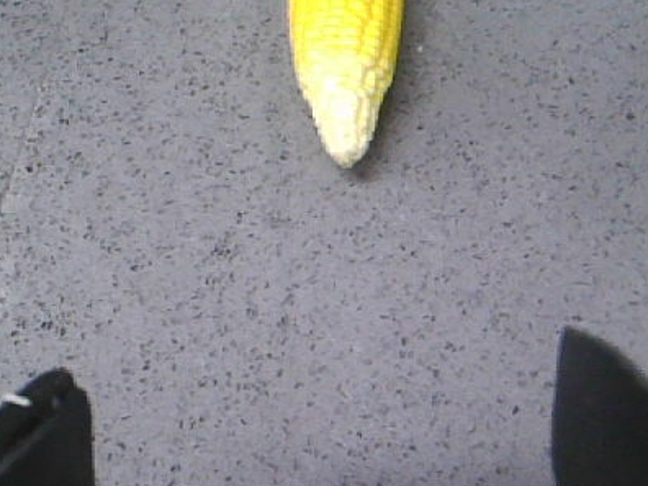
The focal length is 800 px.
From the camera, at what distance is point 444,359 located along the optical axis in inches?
10.70

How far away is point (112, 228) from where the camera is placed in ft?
0.967

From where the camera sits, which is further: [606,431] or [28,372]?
[28,372]

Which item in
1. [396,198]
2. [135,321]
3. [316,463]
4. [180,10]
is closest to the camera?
[316,463]

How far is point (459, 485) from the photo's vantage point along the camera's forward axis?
0.831ft

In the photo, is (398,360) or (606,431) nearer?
(606,431)

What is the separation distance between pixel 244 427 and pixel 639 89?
20.6 centimetres

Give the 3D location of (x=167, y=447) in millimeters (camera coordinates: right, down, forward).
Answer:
(-49, 64, 258)

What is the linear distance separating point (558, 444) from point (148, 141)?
230 millimetres

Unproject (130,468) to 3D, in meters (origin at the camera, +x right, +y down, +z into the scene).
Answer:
(-0.060, 0.070, 0.254)

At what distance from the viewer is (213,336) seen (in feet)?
0.904

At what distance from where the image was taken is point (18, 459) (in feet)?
0.302

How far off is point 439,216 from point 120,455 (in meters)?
0.137

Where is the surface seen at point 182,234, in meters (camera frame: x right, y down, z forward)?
(-0.052, -0.003, 0.294)

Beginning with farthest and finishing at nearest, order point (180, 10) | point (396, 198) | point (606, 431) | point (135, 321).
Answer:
point (180, 10) > point (396, 198) > point (135, 321) > point (606, 431)

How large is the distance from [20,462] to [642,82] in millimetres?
301

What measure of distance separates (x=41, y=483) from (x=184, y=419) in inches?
6.54

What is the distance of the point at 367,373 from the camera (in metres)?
0.270

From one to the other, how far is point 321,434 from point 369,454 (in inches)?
0.63

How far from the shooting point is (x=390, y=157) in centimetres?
31.0

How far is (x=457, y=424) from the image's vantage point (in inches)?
10.31

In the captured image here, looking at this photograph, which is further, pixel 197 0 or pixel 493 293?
pixel 197 0

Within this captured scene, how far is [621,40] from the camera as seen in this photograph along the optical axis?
1.116 feet
